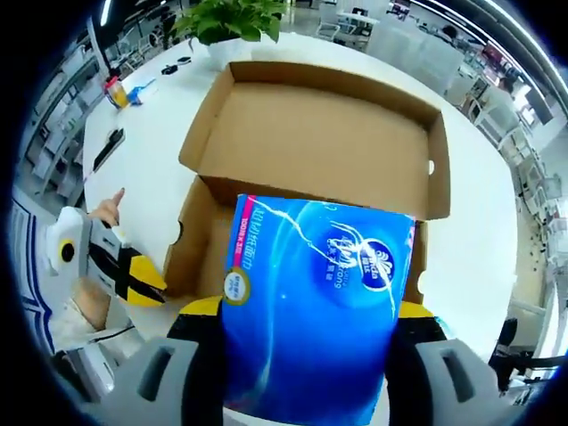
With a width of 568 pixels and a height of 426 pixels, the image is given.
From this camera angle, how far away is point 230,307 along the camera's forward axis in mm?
72

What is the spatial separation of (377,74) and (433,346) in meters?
0.786

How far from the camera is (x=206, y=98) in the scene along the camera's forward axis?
0.599 ft

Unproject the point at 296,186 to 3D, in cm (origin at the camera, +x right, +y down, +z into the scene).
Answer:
(1.3, -2.8, 19.7)

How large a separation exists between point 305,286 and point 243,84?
26.2cm

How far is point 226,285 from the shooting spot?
0.075 metres

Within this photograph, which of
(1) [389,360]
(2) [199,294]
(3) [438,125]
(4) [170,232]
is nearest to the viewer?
(1) [389,360]

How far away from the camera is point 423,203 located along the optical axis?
0.604ft

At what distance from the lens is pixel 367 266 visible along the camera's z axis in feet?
0.223

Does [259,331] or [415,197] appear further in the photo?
[415,197]

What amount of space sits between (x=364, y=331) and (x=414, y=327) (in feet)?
0.089

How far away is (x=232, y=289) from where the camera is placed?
0.074m

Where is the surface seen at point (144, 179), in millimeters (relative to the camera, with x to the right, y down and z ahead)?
(-305, -73, 322)

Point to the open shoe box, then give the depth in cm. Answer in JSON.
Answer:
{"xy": [310, 142], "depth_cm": 20.3}

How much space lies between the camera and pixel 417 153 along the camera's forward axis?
0.628 ft

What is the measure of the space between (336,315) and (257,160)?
0.179 meters

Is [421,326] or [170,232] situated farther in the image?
[170,232]

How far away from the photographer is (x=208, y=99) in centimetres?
18.3
